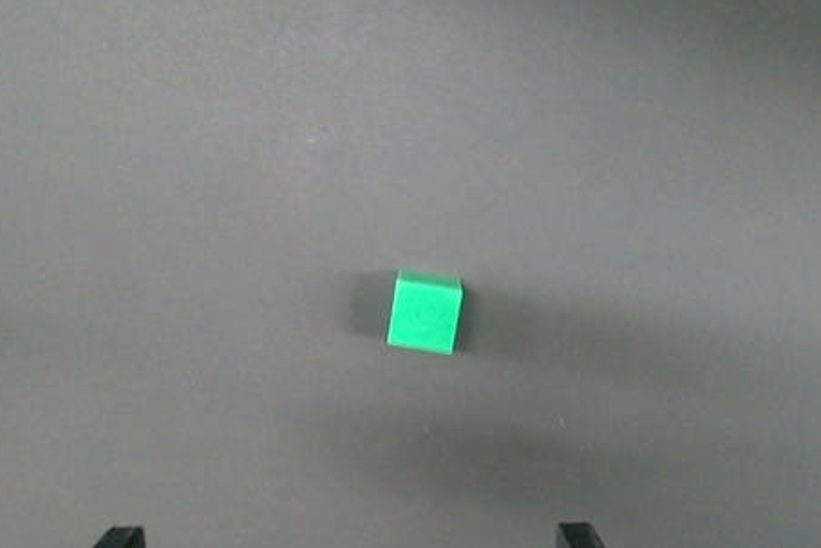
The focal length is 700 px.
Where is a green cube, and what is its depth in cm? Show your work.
Location: (425, 299)
Edge pixels: (393, 306), (458, 316)
Apparent size = √((458 − 393)² + (316 − 306)²) = 66 px
Real size ≈ 3.4 cm
Depth = focal length × real size / apparent size = 700 × 3.4 / 66 = 36.1 cm
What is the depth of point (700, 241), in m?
0.388
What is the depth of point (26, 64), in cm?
38.5
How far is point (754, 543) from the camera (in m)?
0.421
